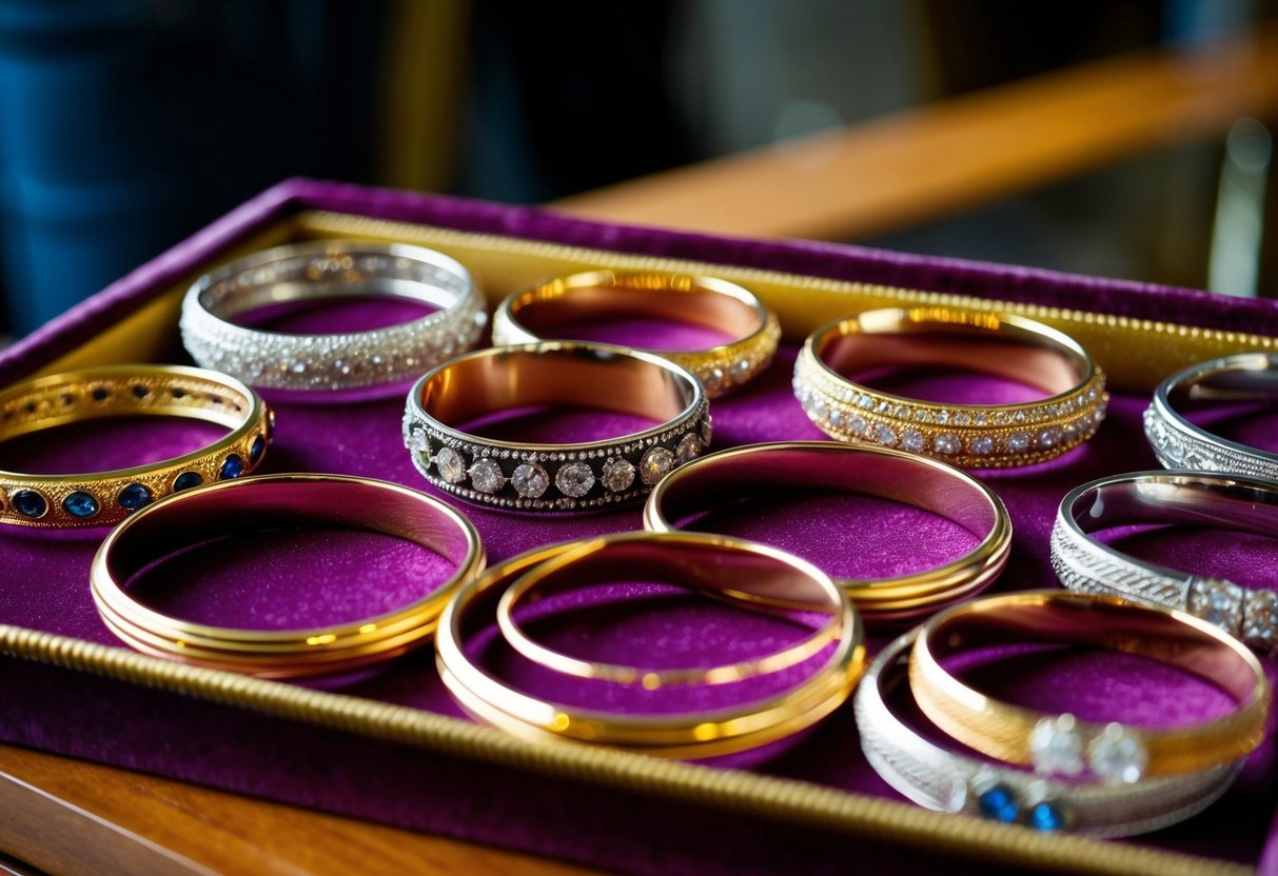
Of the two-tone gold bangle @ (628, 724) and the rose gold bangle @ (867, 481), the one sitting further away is the rose gold bangle.
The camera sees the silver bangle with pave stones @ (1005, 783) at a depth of 34.2 cm.
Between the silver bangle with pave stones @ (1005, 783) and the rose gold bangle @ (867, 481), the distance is 10.8 cm.
